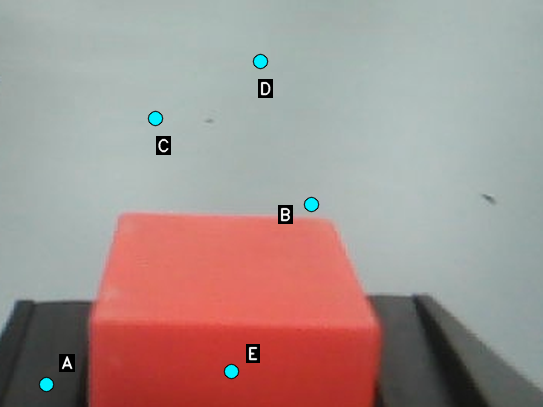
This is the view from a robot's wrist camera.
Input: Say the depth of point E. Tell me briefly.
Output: 0.08m.
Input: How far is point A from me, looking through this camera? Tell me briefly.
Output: 0.09m from the camera.
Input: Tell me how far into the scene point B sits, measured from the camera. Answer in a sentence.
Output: It's roughly 1.73m from the lens.
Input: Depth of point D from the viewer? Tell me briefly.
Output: Depth: 2.33m.
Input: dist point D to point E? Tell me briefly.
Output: 2.29m
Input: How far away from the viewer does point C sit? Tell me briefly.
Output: Roughly 1.98m.
